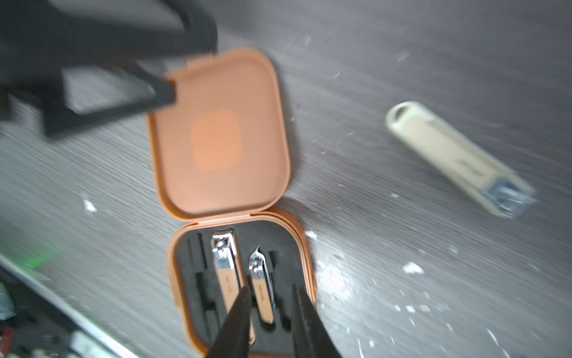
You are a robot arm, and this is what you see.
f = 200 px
In which direction, left or right, would the cream-handled loose clipper @ (457, 161) travel across the frame if it were brought toward the middle?
[A] left [B] right
=> A
To set a block down between the cream-handled loose clipper @ (457, 161) and the smaller clipper @ (262, 284) in the image, which side of the smaller clipper @ (262, 284) should it go on, left or right?
[A] left [B] right
=> B
